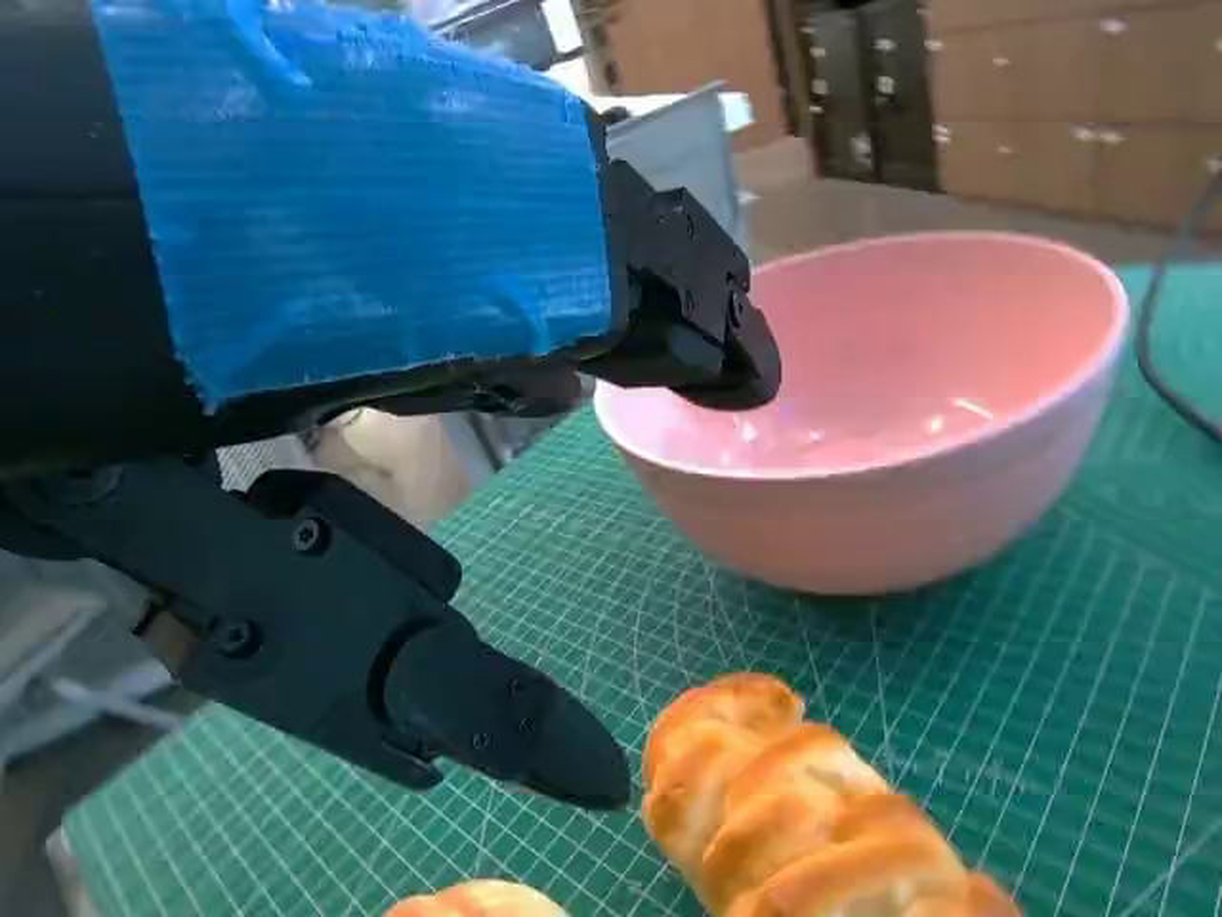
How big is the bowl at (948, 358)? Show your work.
Physical size ≈ 18.2 cm
Edges: (696, 544), (1087, 256)
Apparent size = sqrt((1087 - 696)^2 + (544 - 256)^2) = 486 px
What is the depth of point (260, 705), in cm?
7.8
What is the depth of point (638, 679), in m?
0.303
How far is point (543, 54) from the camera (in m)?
1.376
